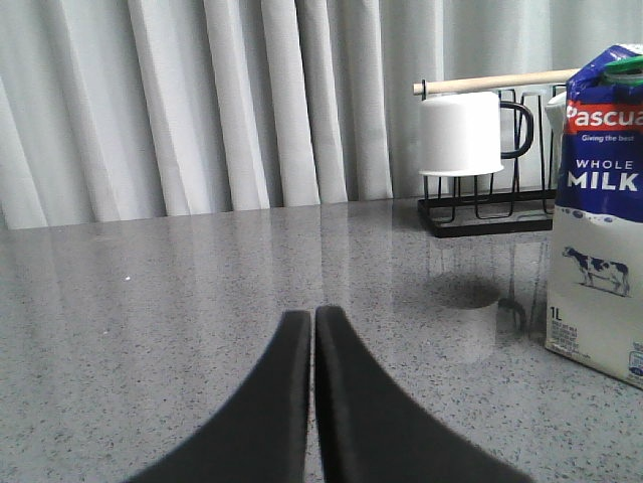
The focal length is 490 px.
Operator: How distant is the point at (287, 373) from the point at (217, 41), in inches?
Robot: About 27.8 inches apart.
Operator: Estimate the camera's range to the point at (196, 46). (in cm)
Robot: It's roughly 74.4 centimetres from the lens.
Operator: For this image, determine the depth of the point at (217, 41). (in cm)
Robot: Looks like 71.6 centimetres.
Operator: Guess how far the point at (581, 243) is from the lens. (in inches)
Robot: Close to 12.2 inches.
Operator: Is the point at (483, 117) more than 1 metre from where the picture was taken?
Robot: no
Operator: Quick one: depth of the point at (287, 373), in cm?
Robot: Estimated at 8.4 centimetres.
